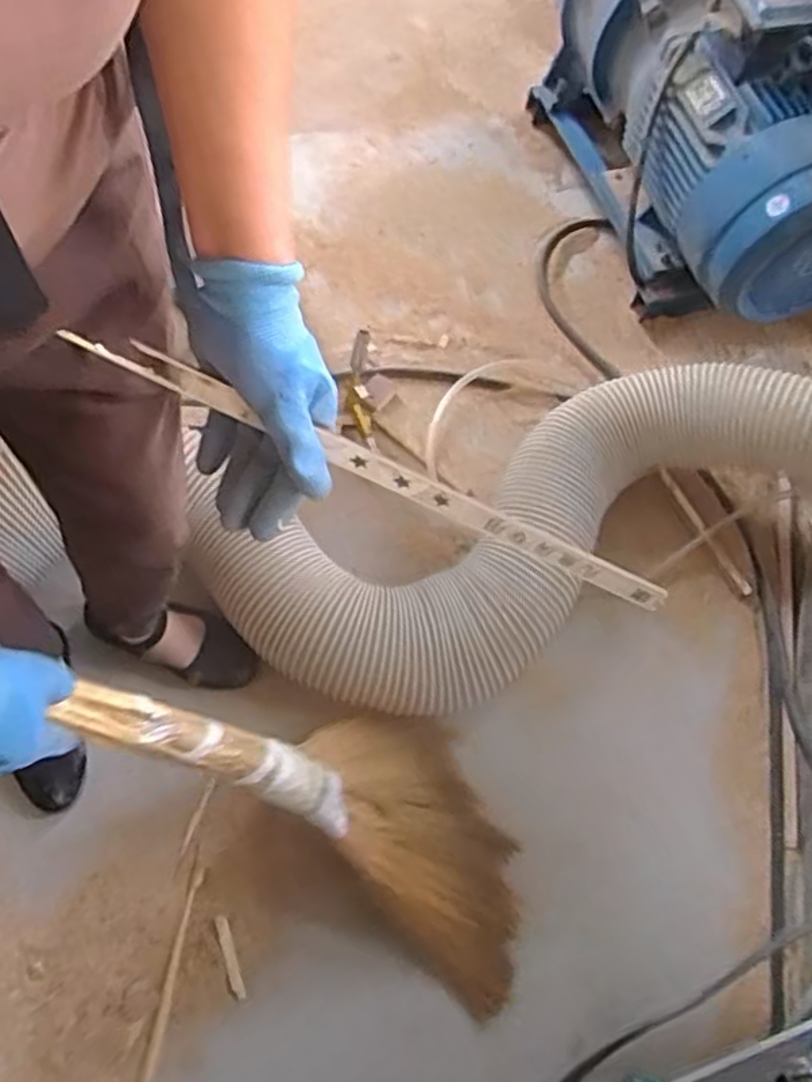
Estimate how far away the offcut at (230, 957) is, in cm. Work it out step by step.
Opposite edges: (219, 915), (240, 1000)
Real size ≈ 11.0 cm
Size in pixels = √((240 - 219)² + (1000 - 915)²) = 88 px
Focal length ≈ 810 px
Distance from the camera = focal length · real size / size in pixels = 810 · 11.0 / 88 = 101.2 cm
